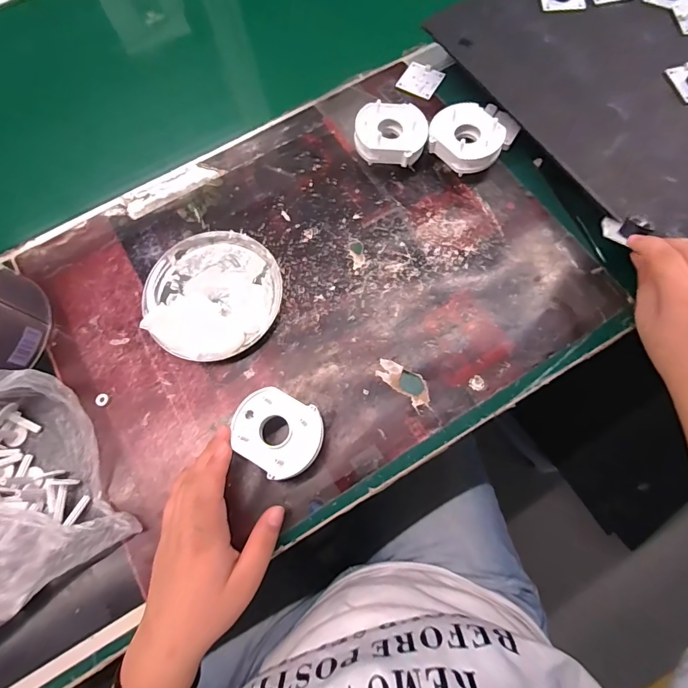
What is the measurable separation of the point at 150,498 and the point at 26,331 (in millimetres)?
188

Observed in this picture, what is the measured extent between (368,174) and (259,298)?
0.578ft

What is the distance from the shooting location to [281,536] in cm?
31.7

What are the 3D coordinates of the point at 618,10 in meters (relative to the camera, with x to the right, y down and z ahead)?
(0.294, -0.357, 0.430)

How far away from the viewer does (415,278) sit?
38.1 centimetres

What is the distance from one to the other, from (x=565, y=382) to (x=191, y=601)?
68.3 cm

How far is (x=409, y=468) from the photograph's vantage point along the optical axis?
0.331 metres

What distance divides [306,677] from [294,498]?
0.115 meters

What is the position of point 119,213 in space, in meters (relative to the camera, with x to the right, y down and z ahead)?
(-0.234, -0.136, 0.421)

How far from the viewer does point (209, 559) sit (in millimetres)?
269

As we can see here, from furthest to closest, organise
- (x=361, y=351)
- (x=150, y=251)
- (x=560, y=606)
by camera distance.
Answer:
1. (x=560, y=606)
2. (x=150, y=251)
3. (x=361, y=351)

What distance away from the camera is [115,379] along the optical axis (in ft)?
1.205

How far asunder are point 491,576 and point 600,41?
58.1 cm

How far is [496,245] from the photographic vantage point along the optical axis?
38.9 cm

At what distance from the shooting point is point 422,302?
0.373 meters

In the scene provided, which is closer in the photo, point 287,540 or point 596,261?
point 287,540

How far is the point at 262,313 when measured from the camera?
0.377m

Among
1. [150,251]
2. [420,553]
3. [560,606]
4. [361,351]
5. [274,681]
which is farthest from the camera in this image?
[560,606]

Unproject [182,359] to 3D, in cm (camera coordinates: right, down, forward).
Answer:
(-14.8, 1.4, 37.0)

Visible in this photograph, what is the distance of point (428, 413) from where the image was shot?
1.115ft

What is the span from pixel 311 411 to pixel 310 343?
0.071 metres

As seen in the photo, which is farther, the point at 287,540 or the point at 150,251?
the point at 150,251
